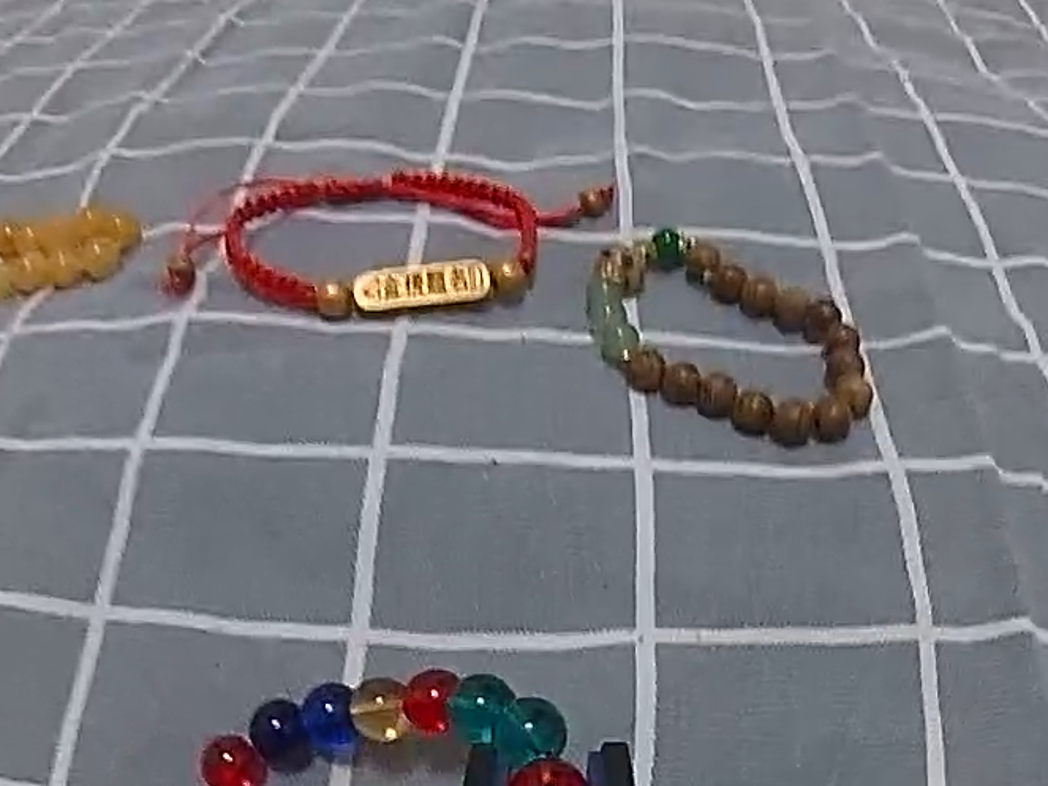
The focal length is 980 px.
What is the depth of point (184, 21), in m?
0.315
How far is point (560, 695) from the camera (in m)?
0.157
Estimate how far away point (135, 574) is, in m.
0.168
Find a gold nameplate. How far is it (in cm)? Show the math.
Pixel: (456, 282)
Endpoints: (353, 295), (490, 278)
Size in pixels = √((490 - 353)² + (295 - 278)²) = 138 px
Actual size ≈ 3.0 cm
Depth = focal length × actual size / size in pixels = 980 × 3.0 / 138 = 21.3 cm
